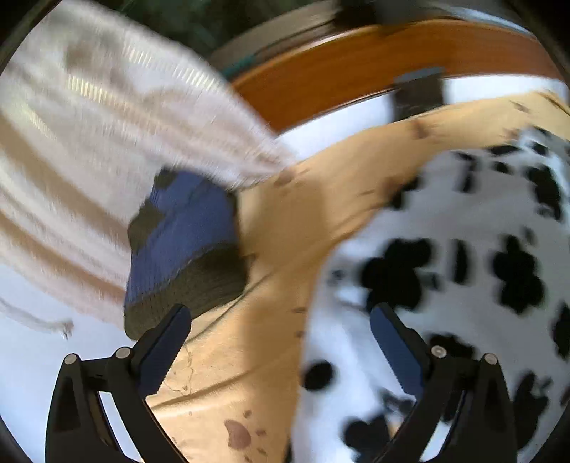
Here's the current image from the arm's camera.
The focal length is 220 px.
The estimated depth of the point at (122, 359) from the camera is 5.7cm.
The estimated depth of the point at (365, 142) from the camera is 28.6cm.
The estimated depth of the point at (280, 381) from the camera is 18.4cm.
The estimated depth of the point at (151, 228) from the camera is 30.3cm.
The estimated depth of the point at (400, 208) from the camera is 19.9cm.
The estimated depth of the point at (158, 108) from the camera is 20.5cm.
